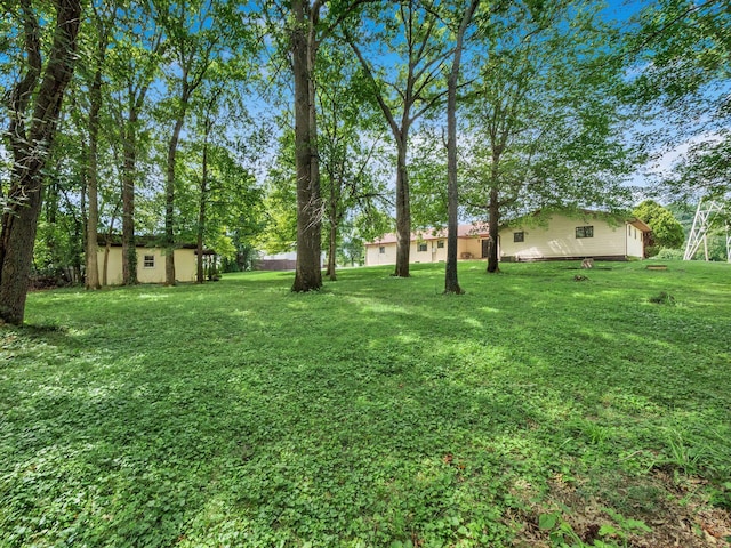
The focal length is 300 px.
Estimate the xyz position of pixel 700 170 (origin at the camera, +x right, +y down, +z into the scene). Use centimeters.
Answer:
(565, -174, 507)

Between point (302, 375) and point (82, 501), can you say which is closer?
point (82, 501)

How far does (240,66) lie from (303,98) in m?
5.89

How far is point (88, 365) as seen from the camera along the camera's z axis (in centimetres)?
356

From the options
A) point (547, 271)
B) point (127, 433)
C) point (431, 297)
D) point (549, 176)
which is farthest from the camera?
point (547, 271)

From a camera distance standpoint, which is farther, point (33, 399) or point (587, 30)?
point (587, 30)

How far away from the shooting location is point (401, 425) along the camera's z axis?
7.99 feet

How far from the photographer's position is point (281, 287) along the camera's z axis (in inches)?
481

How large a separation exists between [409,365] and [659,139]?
20.8 feet

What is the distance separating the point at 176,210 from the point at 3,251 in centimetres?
1021

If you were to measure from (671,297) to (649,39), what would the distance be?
4968 millimetres

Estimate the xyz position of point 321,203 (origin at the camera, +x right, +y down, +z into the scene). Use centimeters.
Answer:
(-127, -203, 868)

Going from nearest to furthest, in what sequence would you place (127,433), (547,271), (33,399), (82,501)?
(82,501) → (127,433) → (33,399) → (547,271)

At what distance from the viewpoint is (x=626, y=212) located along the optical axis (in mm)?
11062

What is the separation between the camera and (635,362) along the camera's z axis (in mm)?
3510

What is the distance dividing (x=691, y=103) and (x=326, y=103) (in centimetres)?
1204

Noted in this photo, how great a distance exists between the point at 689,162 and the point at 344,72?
37.5 feet

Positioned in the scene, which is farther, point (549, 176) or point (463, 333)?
point (549, 176)

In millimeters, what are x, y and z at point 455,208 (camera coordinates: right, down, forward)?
(2387, -1749, 8016)

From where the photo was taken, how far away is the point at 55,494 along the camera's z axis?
175cm

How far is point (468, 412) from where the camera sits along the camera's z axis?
103 inches

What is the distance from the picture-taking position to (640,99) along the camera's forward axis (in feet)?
17.4

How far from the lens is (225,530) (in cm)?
155
